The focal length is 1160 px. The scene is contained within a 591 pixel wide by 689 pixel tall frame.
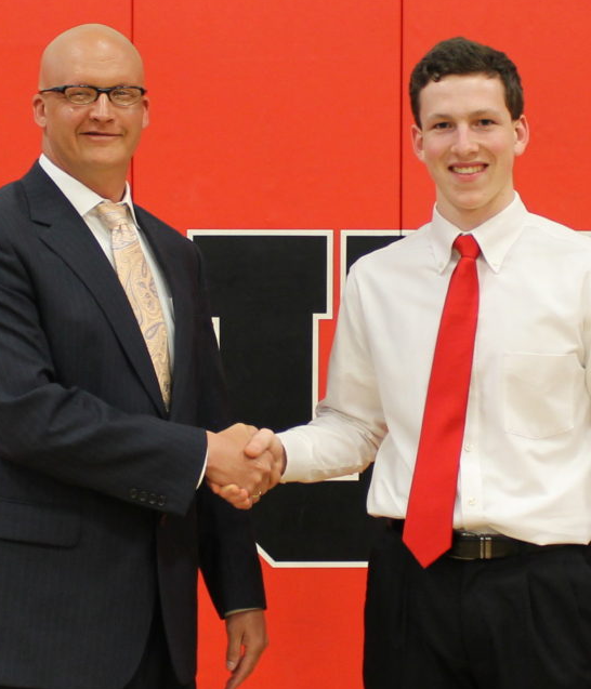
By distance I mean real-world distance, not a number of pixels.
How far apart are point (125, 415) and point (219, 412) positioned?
33 cm

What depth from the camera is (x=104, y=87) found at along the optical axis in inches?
75.0

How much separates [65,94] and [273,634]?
1545 mm

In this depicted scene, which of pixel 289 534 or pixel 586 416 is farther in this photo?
pixel 289 534

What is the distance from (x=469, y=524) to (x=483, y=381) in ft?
0.75

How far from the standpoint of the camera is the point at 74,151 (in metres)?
1.90

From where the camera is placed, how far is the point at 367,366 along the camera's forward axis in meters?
2.06

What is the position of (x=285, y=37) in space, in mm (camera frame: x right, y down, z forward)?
(-25, -751, 2896)

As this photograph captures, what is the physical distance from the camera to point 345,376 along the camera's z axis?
2084mm

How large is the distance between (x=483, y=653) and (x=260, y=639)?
0.46m

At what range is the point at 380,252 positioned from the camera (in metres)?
2.03

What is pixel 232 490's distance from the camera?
1893mm

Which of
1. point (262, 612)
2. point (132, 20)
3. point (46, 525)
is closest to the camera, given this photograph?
point (46, 525)

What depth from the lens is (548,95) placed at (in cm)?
291

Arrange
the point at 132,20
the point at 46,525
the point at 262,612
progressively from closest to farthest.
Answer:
1. the point at 46,525
2. the point at 262,612
3. the point at 132,20

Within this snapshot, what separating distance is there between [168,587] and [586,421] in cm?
73

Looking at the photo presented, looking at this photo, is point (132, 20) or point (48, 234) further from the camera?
point (132, 20)

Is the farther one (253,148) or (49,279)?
(253,148)

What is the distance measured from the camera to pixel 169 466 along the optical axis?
5.81ft

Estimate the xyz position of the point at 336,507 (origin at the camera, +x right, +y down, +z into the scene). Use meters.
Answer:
(0.10, 0.41, 2.90)

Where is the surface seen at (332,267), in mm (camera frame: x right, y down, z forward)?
(93, -191, 2912)

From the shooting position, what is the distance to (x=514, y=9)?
114 inches

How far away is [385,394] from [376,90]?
1.19 meters
